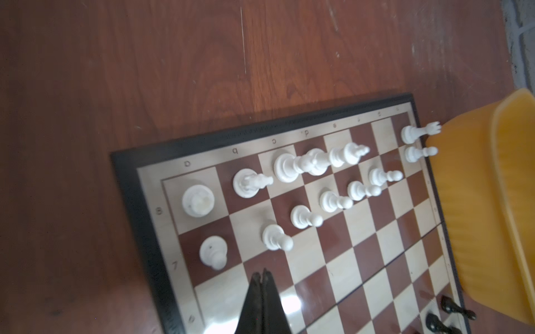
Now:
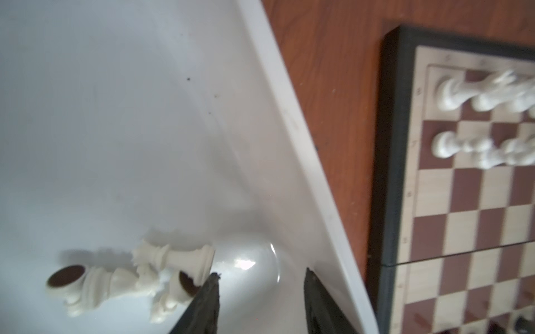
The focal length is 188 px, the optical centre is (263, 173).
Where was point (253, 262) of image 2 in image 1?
out of view
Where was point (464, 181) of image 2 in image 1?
[261, 268]
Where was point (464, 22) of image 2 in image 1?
[222, 109]
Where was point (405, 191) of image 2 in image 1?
[182, 318]
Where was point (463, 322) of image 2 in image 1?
out of view
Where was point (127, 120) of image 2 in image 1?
out of view
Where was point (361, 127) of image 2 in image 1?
[121, 259]
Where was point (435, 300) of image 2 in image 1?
out of view
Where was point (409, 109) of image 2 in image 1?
[153, 233]
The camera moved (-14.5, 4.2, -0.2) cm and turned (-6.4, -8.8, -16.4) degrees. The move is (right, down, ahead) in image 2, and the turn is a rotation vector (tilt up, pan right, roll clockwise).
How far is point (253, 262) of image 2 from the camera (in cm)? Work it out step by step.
In image 1: out of view, so can't triangulate
Estimated depth ≈ 12.5 cm
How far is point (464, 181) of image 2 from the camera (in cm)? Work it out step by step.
In image 1: (261, 268)
Lens distortion: small, but non-square pixels can throw off triangulation
Estimated depth ≈ 13.8 cm
